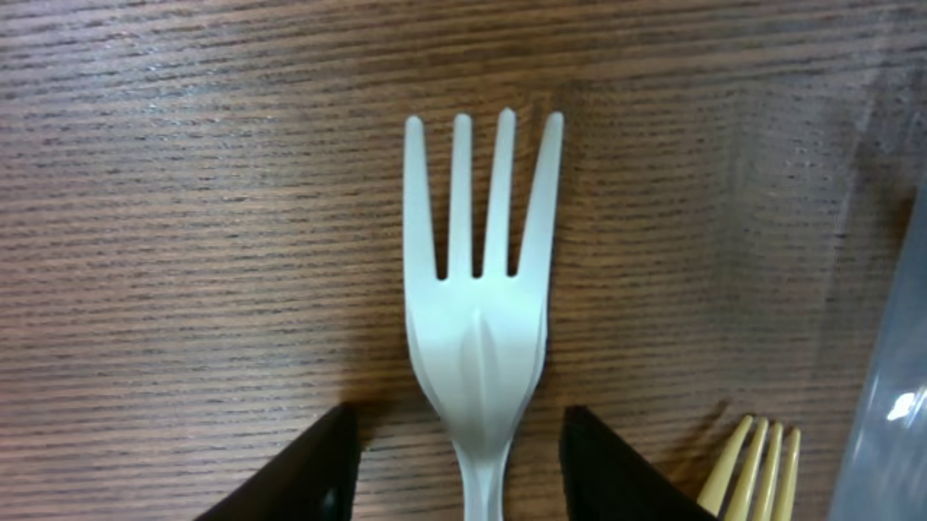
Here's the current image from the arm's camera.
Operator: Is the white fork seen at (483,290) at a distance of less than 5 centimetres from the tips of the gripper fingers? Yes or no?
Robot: Yes
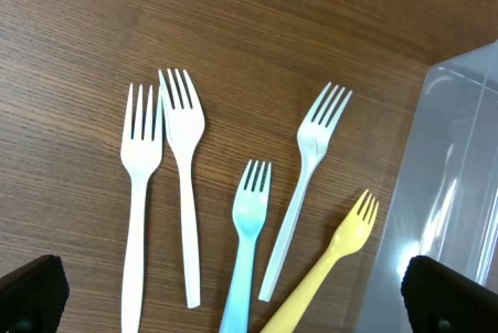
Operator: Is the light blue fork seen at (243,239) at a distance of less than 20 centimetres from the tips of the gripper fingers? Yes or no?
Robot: Yes
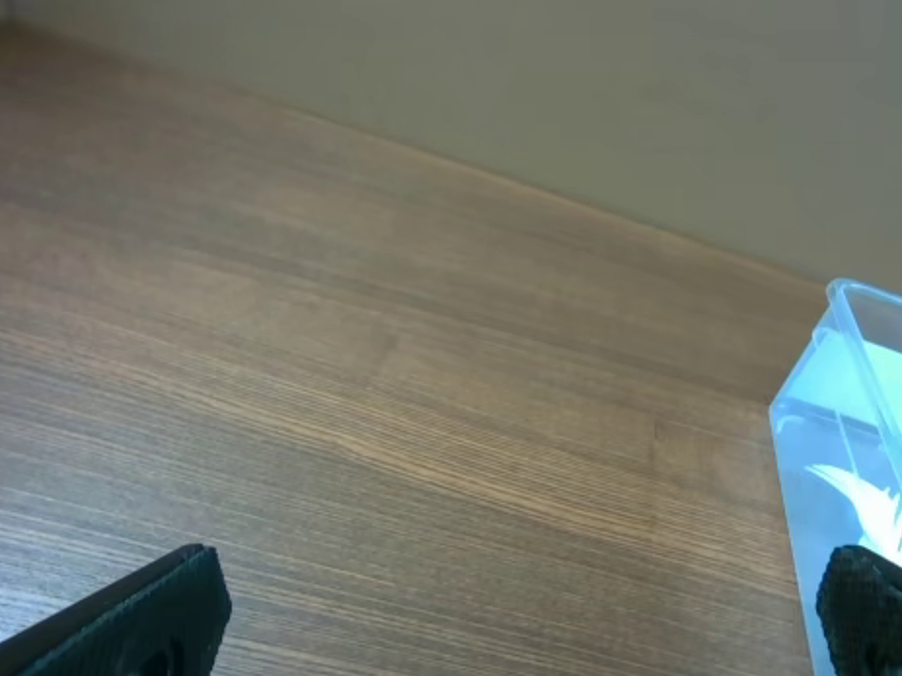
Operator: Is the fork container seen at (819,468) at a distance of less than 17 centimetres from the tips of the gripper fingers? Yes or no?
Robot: No
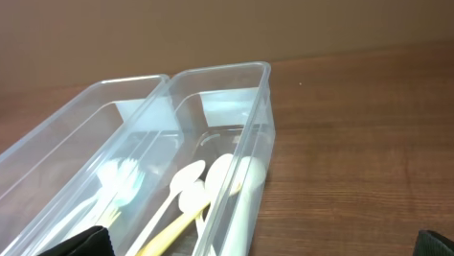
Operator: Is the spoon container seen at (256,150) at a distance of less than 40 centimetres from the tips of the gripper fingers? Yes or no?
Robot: Yes
